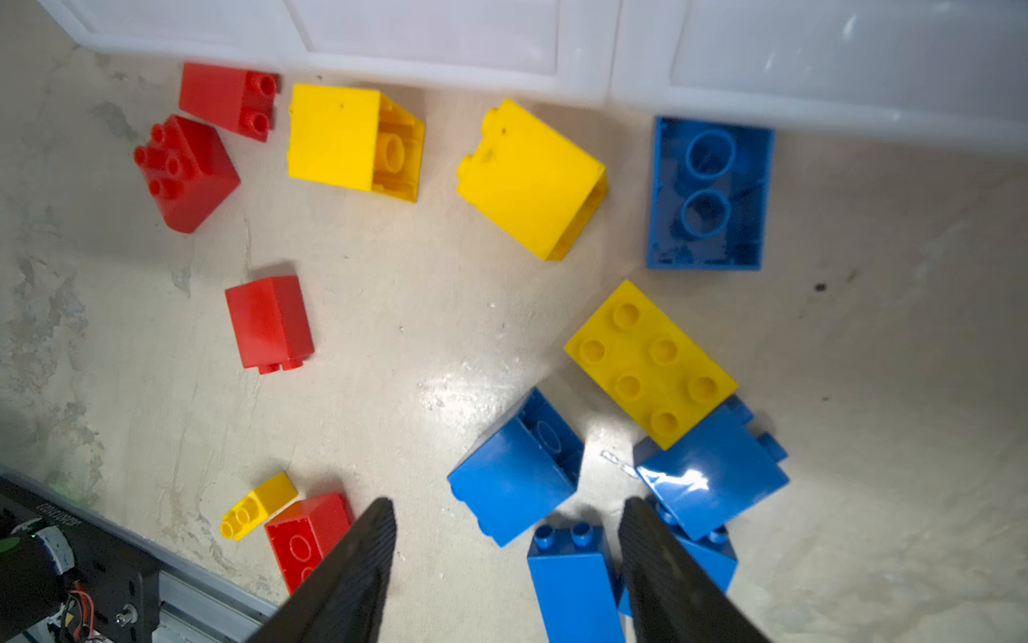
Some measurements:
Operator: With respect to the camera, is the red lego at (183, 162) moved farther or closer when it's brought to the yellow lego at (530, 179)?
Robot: closer
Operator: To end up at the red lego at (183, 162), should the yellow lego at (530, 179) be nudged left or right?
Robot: left
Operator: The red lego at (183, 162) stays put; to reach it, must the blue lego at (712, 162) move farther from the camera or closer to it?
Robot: farther
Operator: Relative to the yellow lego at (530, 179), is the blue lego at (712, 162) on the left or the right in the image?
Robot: right
